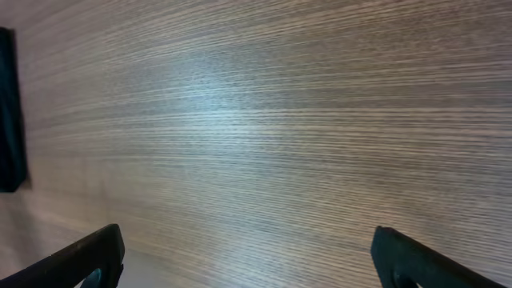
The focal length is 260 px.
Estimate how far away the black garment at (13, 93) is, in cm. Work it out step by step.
True size ≈ 23.0 cm
Opposite edges: (13, 34), (13, 191)
Size in the image = 191 - 34 = 157 px
Distance = focal length · true size / size in the image = 260 · 23.0 / 157 = 38.1 cm
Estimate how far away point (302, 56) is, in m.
0.186
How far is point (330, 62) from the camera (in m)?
0.178
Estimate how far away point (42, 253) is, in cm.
40.0
